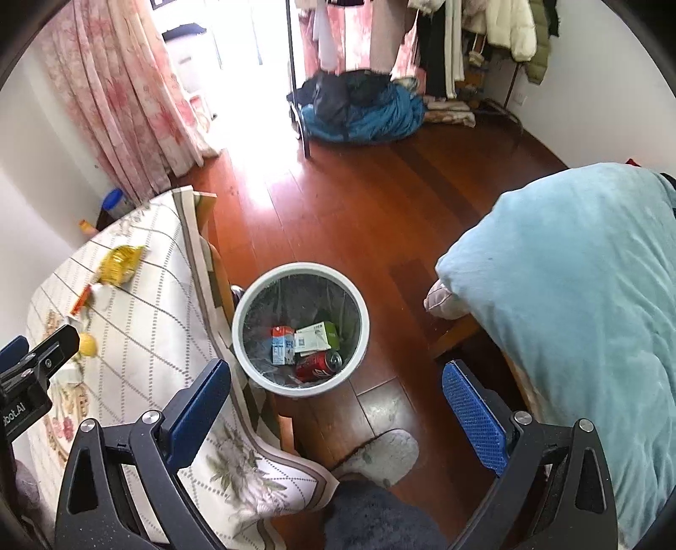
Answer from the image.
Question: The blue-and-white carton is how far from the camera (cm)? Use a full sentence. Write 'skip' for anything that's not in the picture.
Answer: The blue-and-white carton has a depth from the camera of 56.4 centimetres.

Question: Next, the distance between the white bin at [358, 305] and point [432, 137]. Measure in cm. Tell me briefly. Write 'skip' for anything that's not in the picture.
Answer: Straight-line distance, the white bin at [358, 305] to point [432, 137]: 115.1 centimetres.

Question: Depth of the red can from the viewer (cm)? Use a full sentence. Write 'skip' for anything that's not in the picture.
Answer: Seen from the camera, the red can lies at a depth of 56.8 centimetres.

